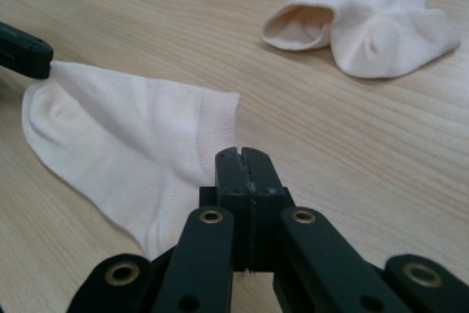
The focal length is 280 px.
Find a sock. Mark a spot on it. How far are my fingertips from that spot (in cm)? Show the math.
Where the fingertips would meet: pixel (239, 172), depth ≈ 11.2 cm
Sock: pixel (128, 133), depth ≈ 16.2 cm
Ahead = object depth - fingertip depth = 16.2 - 11.2 = 5.0 cm
Right of the fingertips ≈ -6.0 cm
Down from the fingertips ≈ -1.9 cm
Distance = sqrt(ahead^2 + right^2 + down^2) = sqrt(5.0^2 + (-6.0)^2 + (-1.9)^2) = 8.0 cm
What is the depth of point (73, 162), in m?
0.181
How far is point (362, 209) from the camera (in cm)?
13.7
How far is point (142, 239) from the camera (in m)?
0.137
